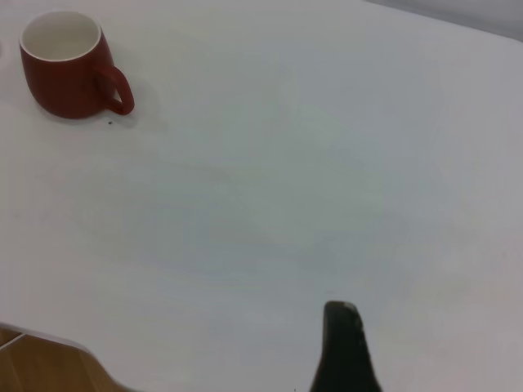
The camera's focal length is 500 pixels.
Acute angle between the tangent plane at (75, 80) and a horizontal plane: 85°
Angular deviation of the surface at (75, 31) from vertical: 31°
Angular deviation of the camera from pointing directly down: 32°
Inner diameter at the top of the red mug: 3.1 inches
